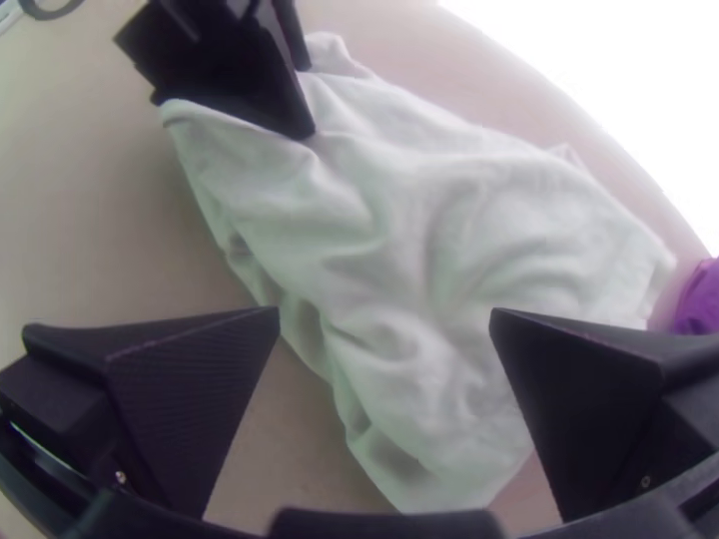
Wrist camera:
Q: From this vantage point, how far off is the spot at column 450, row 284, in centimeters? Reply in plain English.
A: The distance from the camera to the spot at column 450, row 284 is 12.5 cm.
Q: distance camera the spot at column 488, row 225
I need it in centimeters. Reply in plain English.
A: Measured from the camera, the spot at column 488, row 225 is 12.5 cm away.
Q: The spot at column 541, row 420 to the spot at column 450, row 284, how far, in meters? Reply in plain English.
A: The Euclidean distance from the spot at column 541, row 420 to the spot at column 450, row 284 measures 0.063 m.
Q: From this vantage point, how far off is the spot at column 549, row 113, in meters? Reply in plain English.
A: In camera coordinates, the spot at column 549, row 113 has a depth of 0.238 m.
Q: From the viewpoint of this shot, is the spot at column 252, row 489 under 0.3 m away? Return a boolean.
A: True
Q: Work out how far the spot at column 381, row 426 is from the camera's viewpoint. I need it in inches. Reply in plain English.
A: From where the picture was taken, the spot at column 381, row 426 is about 4.7 in away.
